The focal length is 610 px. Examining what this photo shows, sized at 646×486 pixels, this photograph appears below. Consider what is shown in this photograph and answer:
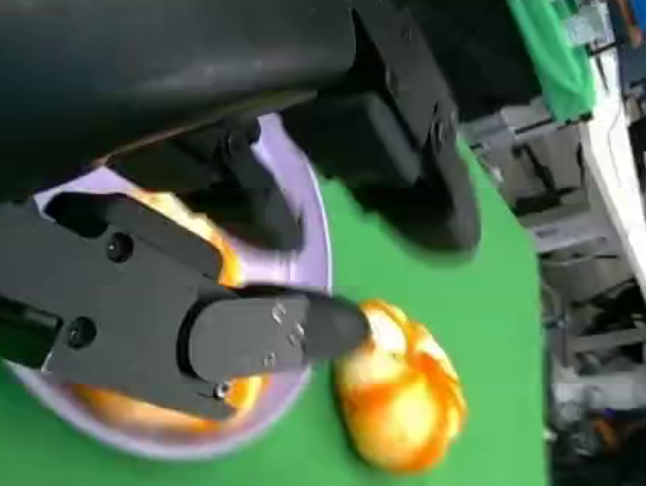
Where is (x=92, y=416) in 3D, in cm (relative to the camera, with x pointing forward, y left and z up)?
(21.7, 8.1, -6.1)

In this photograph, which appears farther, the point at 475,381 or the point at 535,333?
the point at 535,333

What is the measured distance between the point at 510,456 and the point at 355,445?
0.799 ft

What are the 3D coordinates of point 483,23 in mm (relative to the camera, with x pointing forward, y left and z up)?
(877, -238, 327)

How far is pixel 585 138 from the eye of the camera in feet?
3.348

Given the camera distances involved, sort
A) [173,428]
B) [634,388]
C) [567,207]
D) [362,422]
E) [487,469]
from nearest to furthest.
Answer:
[173,428]
[362,422]
[487,469]
[567,207]
[634,388]

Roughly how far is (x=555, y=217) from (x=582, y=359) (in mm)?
1736

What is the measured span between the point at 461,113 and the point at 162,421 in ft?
2.842

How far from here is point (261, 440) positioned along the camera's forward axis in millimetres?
299

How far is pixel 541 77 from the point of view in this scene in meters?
0.906

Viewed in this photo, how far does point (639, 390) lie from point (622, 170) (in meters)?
1.358

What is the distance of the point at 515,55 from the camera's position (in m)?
0.901

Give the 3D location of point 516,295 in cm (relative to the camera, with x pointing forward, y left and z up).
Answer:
(66.3, -21.8, -5.9)

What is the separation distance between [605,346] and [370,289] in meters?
2.538

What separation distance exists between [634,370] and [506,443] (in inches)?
85.32

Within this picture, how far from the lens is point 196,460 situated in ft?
0.867

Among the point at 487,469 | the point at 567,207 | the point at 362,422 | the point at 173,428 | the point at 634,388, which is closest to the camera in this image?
the point at 173,428

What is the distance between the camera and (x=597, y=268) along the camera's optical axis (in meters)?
3.128

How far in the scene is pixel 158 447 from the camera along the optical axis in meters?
0.232

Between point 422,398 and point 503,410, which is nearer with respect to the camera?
point 422,398

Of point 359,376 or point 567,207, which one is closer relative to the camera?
point 359,376

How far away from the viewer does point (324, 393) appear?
0.346 metres

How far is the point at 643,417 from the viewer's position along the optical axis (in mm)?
2268
